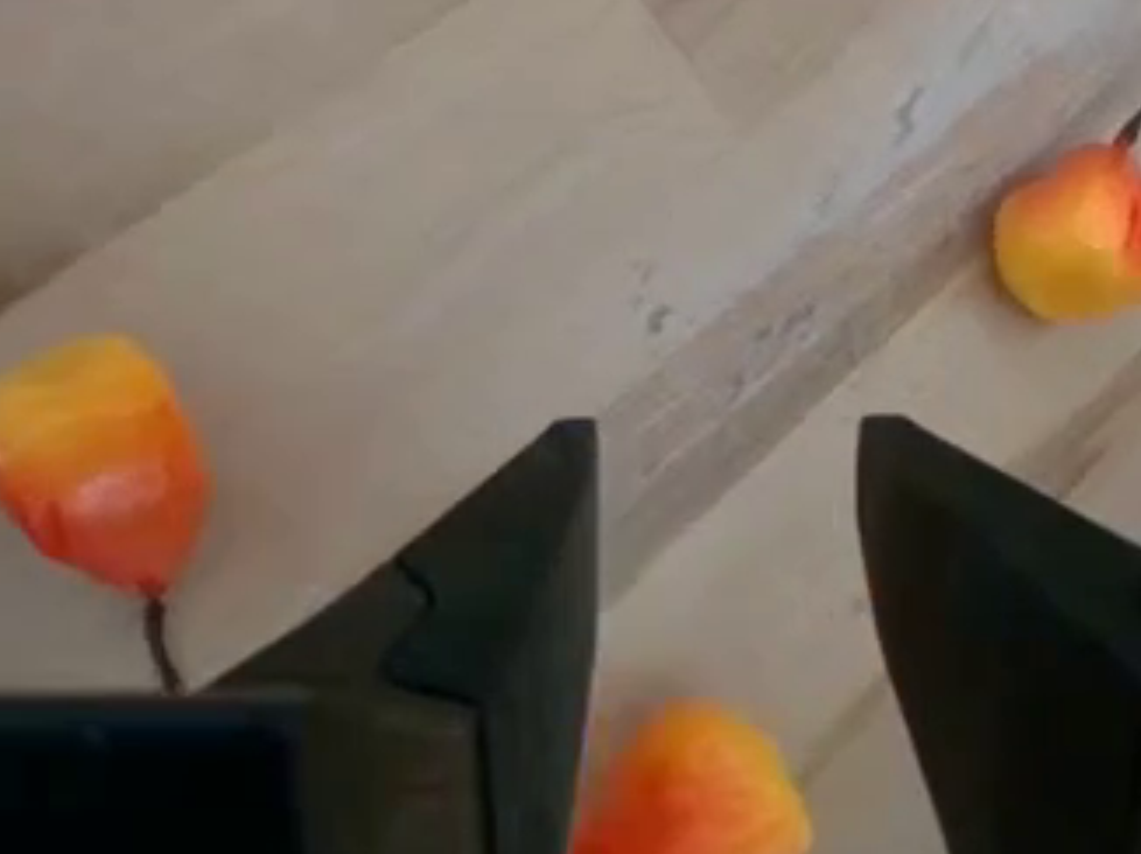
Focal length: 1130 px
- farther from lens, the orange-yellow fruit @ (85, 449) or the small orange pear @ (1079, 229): small orange pear
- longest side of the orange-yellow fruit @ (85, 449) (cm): 3.5
